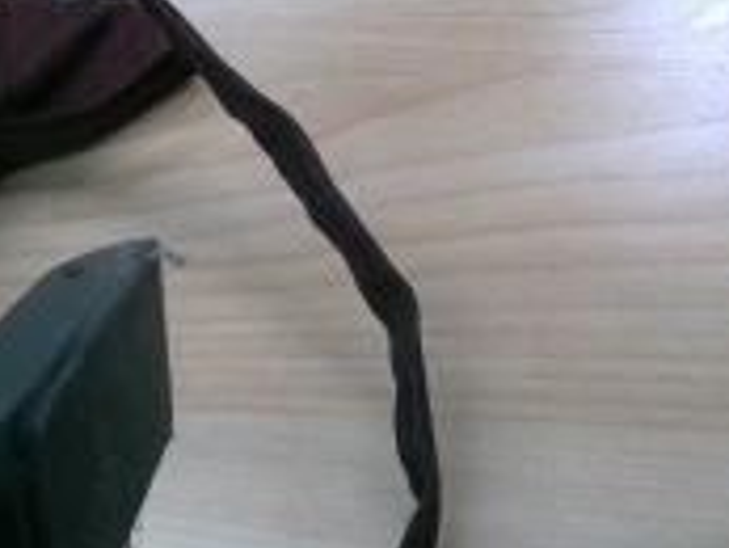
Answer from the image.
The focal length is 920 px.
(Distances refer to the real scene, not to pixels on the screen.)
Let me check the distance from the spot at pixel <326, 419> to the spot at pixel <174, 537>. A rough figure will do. Around 3 centimeters, point to point.
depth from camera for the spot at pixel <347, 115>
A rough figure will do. Roughly 19 centimeters.
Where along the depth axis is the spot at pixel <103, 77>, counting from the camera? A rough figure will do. The camera is 21 centimeters from the spot at pixel <103, 77>.
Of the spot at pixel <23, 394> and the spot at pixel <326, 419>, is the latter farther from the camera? yes
